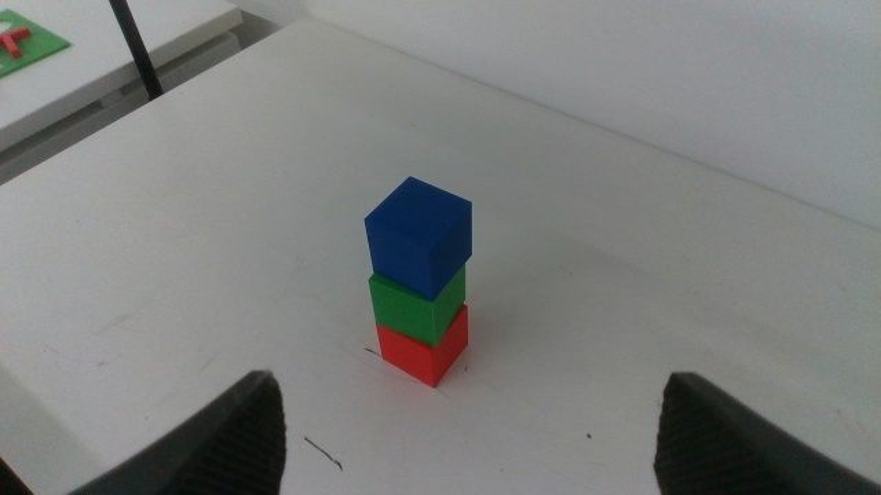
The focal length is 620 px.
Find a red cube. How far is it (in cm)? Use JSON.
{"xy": [423, 348], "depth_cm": 45.1}
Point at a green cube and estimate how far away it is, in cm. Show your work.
Position in the image: (416, 310)
Edge pixels: (374, 312), (462, 304)
Span in the image = sqrt((462 - 374)**2 + (312 - 304)**2) = 88 px
Actual span ~ 6.4 cm
Distance = focal length * actual span / span in the image = 620 * 6.4 / 88 = 45.1 cm
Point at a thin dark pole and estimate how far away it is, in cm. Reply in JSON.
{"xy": [139, 48], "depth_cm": 75.6}
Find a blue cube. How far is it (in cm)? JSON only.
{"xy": [420, 238], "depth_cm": 37.5}
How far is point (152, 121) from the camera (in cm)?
71.7
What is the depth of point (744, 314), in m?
0.521
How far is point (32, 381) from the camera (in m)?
0.500
